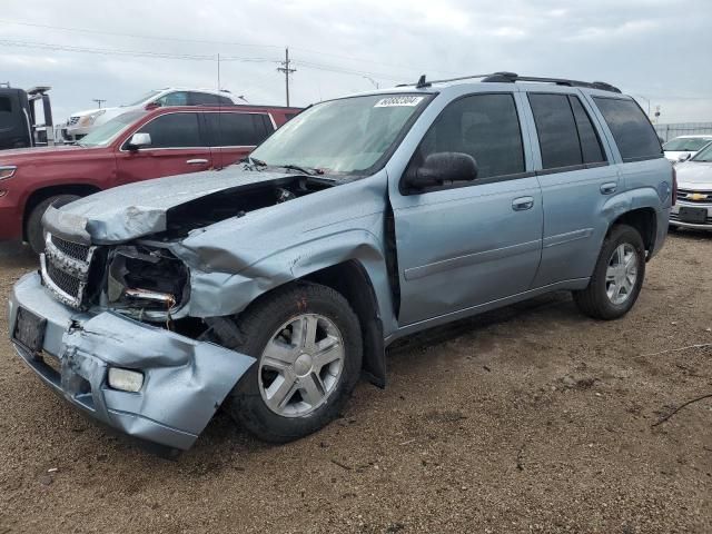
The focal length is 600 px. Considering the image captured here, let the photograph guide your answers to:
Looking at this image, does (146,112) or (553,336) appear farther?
(146,112)

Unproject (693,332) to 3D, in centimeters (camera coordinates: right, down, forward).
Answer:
(266, 51, 477)

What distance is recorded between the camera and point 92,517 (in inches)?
96.4

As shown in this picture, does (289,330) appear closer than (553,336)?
Yes

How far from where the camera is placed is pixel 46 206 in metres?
6.60

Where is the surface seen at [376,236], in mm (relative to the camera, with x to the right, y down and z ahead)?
(108, -161, 3184)

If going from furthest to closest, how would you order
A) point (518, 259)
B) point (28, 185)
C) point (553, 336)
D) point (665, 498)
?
point (28, 185)
point (553, 336)
point (518, 259)
point (665, 498)

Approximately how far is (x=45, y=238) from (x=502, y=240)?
2728 mm

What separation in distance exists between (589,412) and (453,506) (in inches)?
49.3

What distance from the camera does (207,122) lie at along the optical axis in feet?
26.2

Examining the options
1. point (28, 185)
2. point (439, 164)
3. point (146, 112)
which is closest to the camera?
point (439, 164)

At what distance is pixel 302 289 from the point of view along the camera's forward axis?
288 cm

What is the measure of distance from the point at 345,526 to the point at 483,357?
2.01 metres

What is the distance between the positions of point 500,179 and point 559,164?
0.68 metres

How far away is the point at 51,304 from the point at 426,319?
2.02 meters

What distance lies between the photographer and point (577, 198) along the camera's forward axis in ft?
14.0

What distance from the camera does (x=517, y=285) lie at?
160 inches

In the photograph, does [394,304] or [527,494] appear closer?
[527,494]

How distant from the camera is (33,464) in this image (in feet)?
9.23

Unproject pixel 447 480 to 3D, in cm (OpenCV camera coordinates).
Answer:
(41, 96, 272)

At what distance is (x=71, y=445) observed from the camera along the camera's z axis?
298 cm

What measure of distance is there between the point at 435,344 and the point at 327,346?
1.55m

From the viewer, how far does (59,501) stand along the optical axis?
255 cm
